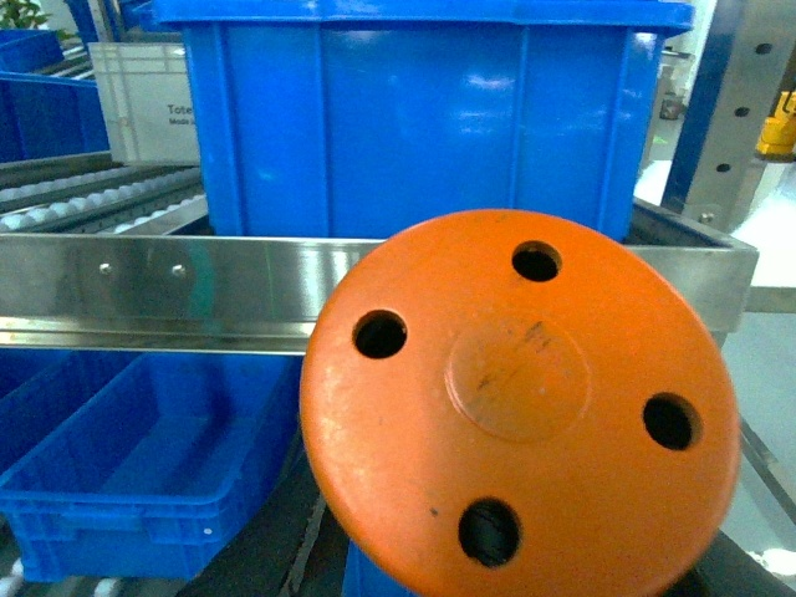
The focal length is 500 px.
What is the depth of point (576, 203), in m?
0.36
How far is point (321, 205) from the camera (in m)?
0.36
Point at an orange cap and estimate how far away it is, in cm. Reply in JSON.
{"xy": [520, 416], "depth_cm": 7.5}
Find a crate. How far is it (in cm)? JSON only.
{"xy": [355, 118], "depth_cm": 34.2}
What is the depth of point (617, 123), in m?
0.34
